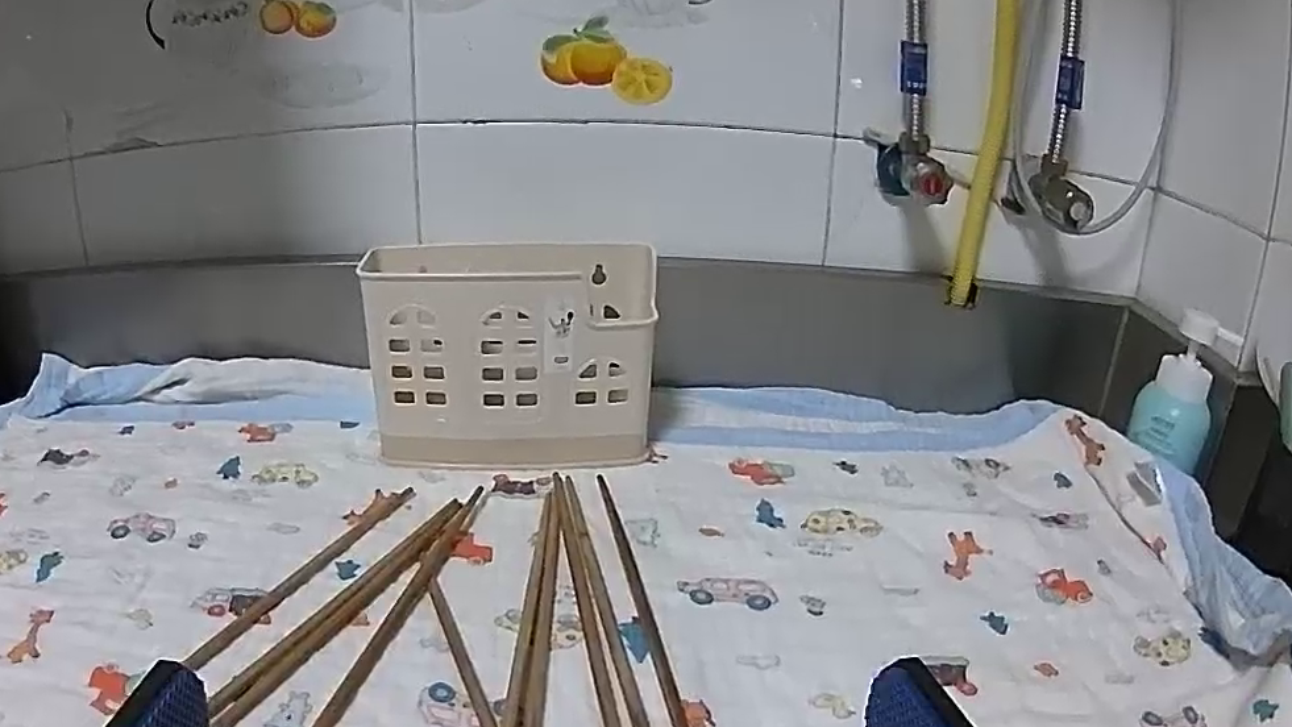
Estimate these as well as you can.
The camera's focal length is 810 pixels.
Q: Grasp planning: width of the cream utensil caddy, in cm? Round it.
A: 19 cm.
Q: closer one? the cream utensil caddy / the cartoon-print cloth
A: The cartoon-print cloth.
